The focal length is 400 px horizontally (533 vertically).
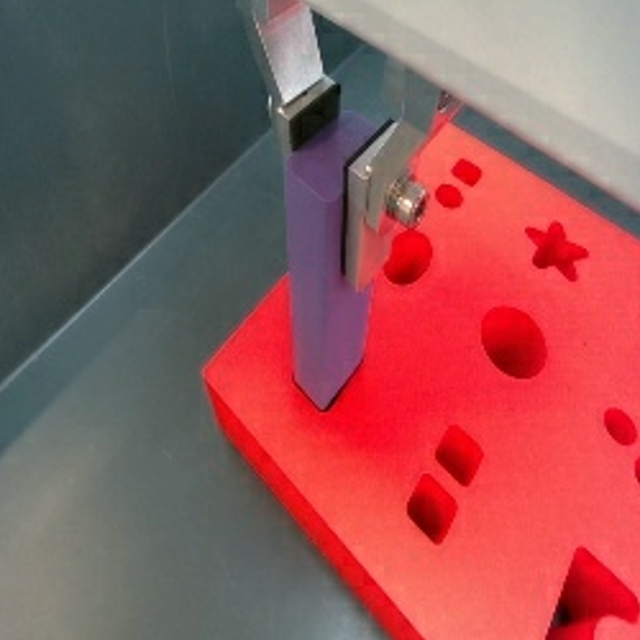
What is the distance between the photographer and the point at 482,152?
286 mm

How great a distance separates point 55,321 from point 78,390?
0.04 meters

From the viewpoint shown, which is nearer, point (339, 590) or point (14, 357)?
point (339, 590)

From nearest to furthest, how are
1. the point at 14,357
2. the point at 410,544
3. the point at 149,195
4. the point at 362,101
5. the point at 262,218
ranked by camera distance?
1. the point at 410,544
2. the point at 14,357
3. the point at 149,195
4. the point at 262,218
5. the point at 362,101

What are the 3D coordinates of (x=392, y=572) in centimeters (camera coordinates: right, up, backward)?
(3.0, -7.9, -16.6)

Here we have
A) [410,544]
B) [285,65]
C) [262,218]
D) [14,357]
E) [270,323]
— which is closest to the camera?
[285,65]

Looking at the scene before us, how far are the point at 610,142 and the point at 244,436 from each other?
17.9cm

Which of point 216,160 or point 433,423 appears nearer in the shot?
point 433,423

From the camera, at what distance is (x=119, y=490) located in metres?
0.23

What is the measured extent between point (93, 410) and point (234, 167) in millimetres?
187

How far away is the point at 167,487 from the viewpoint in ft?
0.74

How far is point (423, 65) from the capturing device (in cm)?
7.6

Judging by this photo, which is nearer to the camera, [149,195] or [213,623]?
[213,623]

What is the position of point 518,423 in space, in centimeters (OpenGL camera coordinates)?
(9.7, -3.8, -19.6)

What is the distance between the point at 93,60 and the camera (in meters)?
0.24

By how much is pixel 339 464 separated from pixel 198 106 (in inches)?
9.38

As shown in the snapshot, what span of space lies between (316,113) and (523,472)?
0.498 feet

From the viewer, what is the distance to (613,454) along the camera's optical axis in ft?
0.62

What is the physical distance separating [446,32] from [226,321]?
0.748 feet

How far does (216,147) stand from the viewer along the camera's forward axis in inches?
13.02

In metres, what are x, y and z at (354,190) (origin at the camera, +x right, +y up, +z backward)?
(0.010, 0.028, -0.117)

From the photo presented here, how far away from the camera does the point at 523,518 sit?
17.6 cm

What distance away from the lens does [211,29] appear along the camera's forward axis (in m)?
0.30
